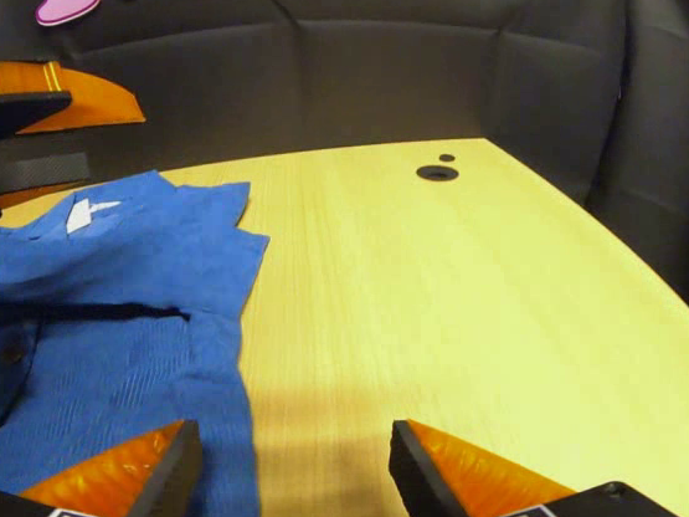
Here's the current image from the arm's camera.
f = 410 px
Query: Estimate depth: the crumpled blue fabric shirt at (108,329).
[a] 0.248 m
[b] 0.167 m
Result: [a]
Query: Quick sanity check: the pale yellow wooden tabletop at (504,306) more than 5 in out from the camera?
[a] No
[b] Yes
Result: [b]
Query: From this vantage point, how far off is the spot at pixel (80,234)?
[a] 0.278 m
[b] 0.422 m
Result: [b]
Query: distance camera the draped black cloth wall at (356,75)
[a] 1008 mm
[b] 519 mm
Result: [b]
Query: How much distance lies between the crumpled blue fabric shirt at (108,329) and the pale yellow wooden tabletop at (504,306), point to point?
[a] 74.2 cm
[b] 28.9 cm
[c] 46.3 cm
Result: [b]
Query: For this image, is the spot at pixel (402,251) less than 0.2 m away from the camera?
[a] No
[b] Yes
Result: [a]
